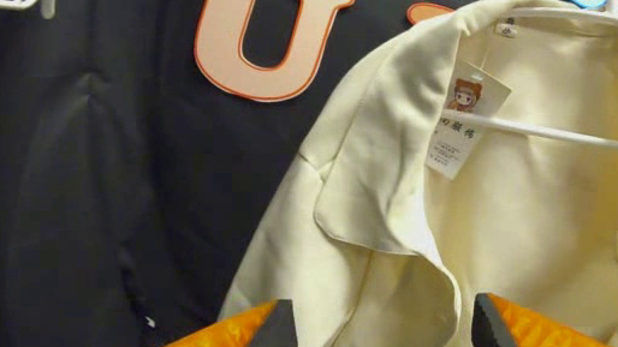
> What's the distance to point x=462, y=45 from the camera position?
~24.1 centimetres
> How long would a straight line from point x=540, y=126 to point x=357, y=3 be?
~62.6 centimetres
> How far away from the viewer does point x=540, y=126 sit?
~24.5 centimetres
> how far between point x=461, y=113 and point x=281, y=309
~20.9 centimetres
> dist point x=481, y=287 to point x=462, y=45?
~22.0 centimetres
> Please compare point x=281, y=309 and point x=285, y=25 and say which is nearer to the camera.
point x=281, y=309
> Which of point x=481, y=287 or point x=357, y=3 is the shorter distance from the camera?
point x=481, y=287
